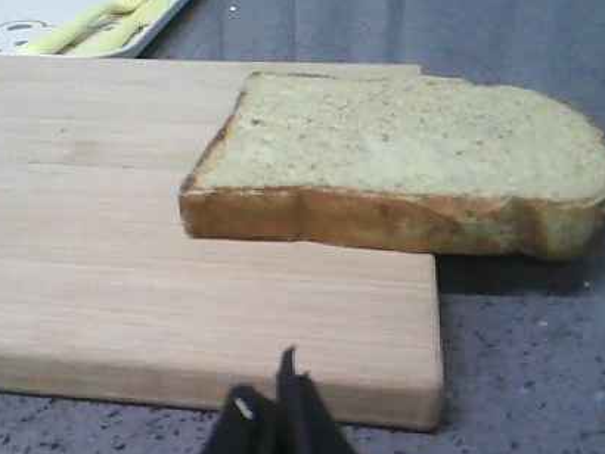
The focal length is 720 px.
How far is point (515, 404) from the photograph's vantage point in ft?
0.660

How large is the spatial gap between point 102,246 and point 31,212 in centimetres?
3.8

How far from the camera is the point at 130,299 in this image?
0.214 m

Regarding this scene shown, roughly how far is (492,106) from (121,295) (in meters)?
0.165

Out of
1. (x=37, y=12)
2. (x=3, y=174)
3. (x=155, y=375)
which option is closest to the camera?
(x=155, y=375)

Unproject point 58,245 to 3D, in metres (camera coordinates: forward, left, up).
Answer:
(0.239, 0.082, -0.006)

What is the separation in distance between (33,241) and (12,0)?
0.392 m

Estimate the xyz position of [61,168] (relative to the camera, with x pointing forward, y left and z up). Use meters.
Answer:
(0.286, 0.096, 0.023)

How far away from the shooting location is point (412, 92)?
307 millimetres

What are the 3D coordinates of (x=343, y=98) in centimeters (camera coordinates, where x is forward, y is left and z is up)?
(30.2, -1.7, 5.3)

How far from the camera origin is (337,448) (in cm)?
9.0

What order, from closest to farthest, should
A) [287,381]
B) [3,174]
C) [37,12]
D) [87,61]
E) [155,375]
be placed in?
[287,381], [155,375], [3,174], [87,61], [37,12]

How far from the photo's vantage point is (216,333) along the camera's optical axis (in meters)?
0.201

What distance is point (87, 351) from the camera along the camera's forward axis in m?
0.195

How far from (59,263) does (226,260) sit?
0.054m

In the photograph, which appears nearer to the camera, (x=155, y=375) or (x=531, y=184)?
(x=155, y=375)

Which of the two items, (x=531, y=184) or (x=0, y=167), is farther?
(x=0, y=167)

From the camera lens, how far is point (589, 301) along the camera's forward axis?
24.2 cm

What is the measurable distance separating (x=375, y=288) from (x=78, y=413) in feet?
0.305

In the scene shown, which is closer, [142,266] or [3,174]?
[142,266]

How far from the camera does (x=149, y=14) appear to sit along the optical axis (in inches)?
20.26

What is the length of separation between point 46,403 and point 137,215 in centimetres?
7.9

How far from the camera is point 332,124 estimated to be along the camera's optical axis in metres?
0.280
